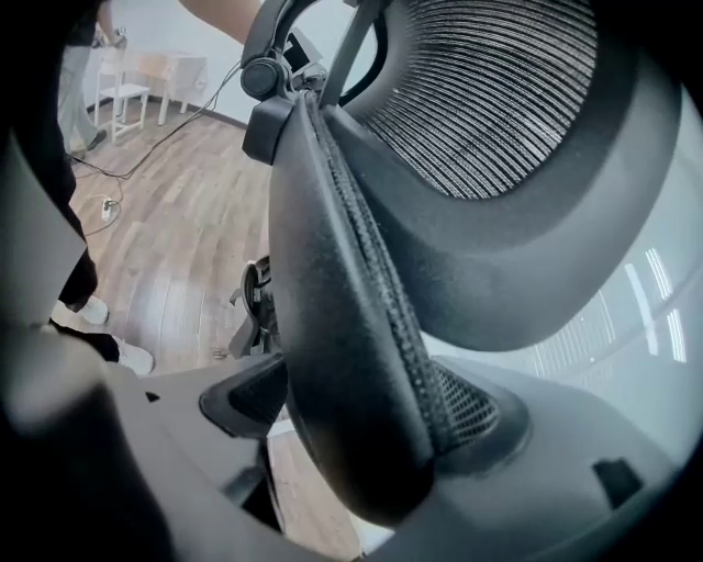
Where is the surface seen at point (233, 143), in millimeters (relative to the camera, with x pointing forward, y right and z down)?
(1311, -1348, -1526)

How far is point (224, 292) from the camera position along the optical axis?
79.5 centimetres

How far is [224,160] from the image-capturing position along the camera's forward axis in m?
1.148

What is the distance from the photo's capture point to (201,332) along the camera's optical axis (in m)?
0.630

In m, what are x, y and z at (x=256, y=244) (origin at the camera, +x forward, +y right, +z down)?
(1.070, -0.686, -0.243)

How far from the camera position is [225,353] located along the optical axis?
66.9cm

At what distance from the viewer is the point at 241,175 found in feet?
4.007

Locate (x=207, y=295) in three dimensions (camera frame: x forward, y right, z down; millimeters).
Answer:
(721, -785, 94)

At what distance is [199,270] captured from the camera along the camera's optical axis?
2.421ft

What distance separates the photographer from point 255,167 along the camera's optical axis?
1391 mm

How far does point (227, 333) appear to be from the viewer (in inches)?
28.32

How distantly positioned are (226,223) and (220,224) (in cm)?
4.8

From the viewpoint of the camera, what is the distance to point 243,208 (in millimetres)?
1113
